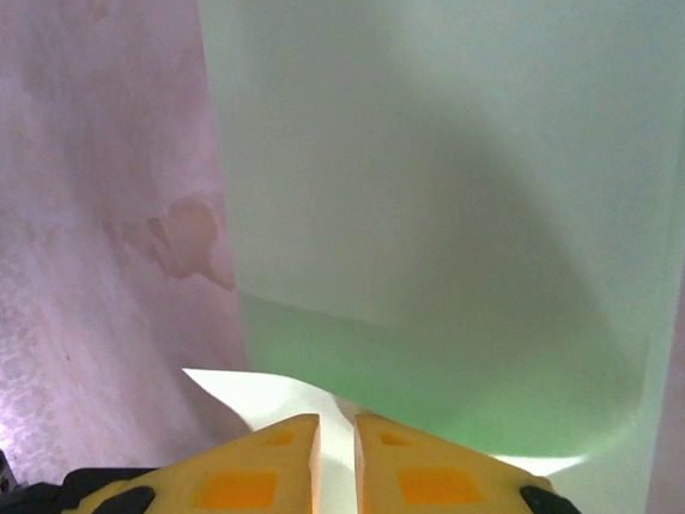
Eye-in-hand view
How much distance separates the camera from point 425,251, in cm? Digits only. 9.2
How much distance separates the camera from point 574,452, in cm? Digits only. 8.2
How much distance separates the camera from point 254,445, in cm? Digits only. 7.6
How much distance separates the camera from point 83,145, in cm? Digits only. 17.8
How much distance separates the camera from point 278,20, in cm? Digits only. 10.2
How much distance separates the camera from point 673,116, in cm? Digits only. 6.3
